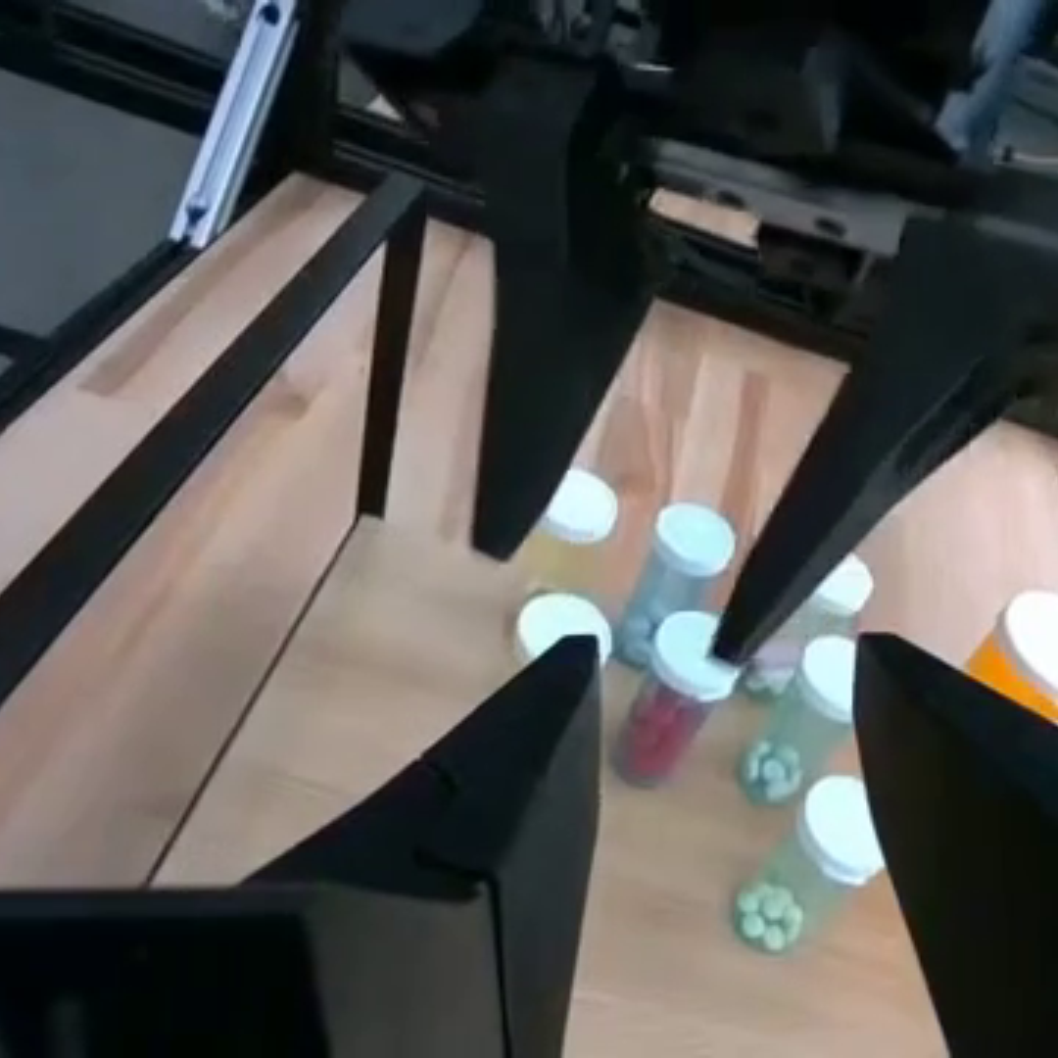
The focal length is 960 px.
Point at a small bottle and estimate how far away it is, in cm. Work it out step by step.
Position in the image: (824, 862)
Opposite edges: (780, 846), (851, 894)
Size in the image = sqrt((851 - 780)**2 + (894 - 846)**2) = 86 px
Actual size ~ 2.3 cm
Distance from the camera = focal length * actual size / size in the image = 960 * 2.3 / 86 = 25.7 cm
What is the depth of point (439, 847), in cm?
6.1
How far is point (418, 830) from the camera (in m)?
0.064
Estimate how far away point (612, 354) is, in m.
0.193
